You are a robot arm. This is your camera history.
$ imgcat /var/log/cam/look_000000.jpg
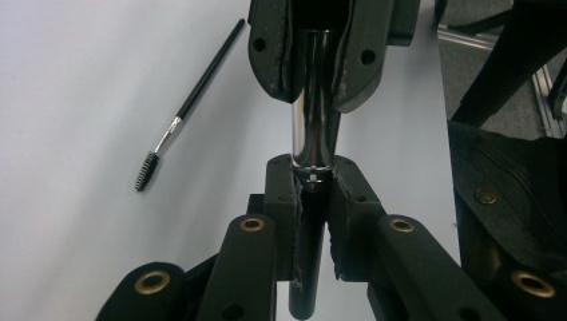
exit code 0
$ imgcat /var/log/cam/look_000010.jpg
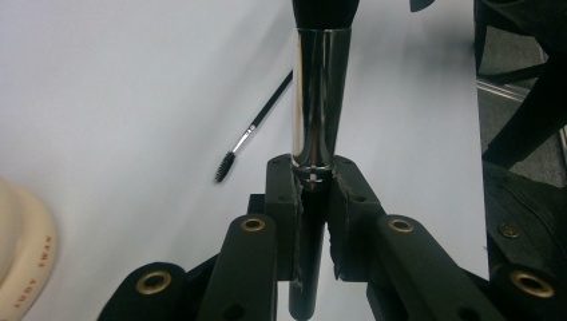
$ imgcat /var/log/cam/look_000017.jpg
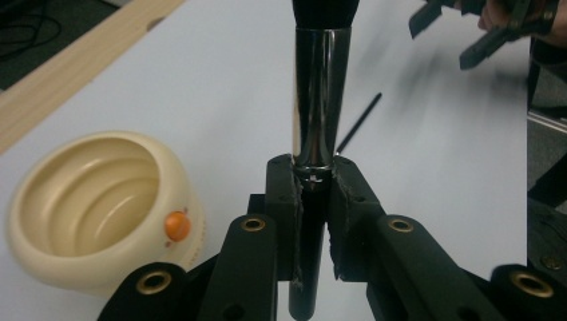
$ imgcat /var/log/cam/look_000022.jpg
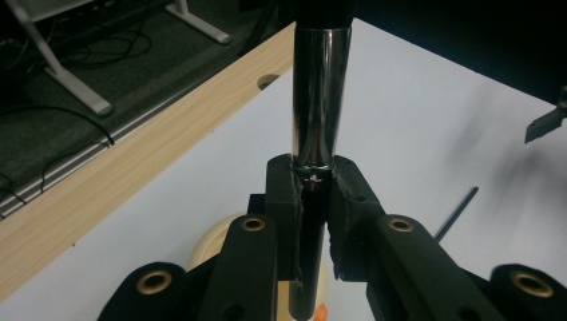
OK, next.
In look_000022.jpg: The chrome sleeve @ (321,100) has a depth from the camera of 8.2 cm.
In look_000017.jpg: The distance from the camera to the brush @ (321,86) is 8.0 cm.
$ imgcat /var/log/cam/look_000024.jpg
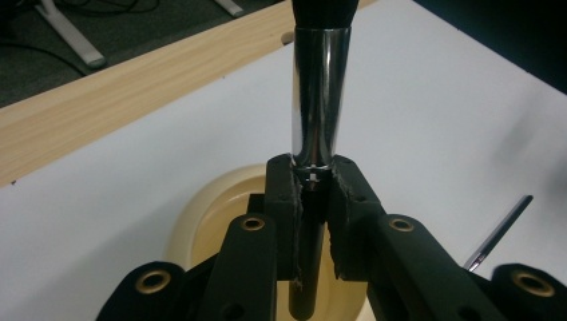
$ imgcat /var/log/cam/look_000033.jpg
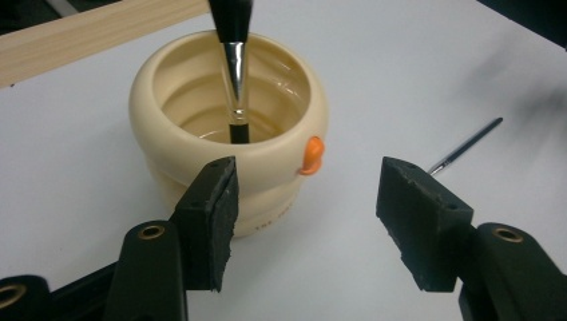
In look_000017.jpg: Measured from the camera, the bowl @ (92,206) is 23.3 cm away.
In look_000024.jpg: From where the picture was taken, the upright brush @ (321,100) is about 8.3 cm away.
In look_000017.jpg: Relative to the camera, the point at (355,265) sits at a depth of 8.1 cm.
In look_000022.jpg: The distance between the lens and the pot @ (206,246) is 20.8 cm.
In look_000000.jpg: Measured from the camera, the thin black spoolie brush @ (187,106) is 21.2 cm away.
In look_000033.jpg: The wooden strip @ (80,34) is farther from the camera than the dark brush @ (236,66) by 15.0 cm.
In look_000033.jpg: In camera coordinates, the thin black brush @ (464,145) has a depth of 29.2 cm.
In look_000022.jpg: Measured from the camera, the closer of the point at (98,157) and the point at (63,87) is the point at (98,157).
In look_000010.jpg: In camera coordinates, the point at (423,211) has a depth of 22.9 cm.
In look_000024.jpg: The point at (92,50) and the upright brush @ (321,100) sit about 133.2 cm from each other.
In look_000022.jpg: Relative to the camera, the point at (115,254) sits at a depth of 29.3 cm.
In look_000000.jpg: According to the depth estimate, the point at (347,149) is 21.4 cm from the camera.
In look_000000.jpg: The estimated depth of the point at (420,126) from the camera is 23.0 cm.
